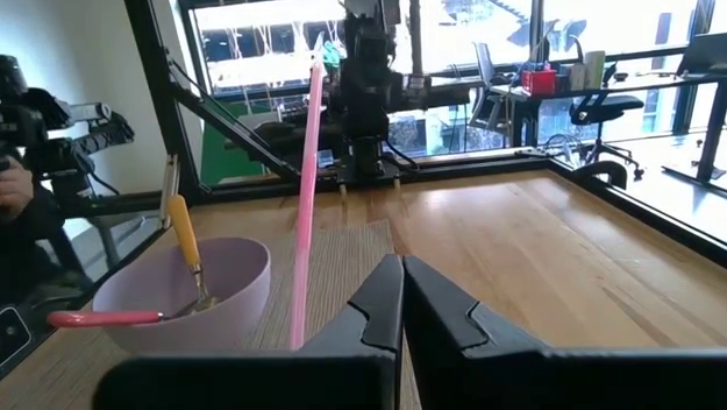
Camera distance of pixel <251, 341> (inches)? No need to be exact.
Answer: 15
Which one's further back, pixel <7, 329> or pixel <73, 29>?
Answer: pixel <73, 29>
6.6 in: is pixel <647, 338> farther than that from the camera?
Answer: Yes
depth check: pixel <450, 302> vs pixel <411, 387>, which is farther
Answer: pixel <411, 387>
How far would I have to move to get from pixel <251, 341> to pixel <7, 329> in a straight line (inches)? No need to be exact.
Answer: 9
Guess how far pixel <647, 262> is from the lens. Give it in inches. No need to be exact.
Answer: 17
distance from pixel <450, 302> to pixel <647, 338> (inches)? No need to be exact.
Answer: 14
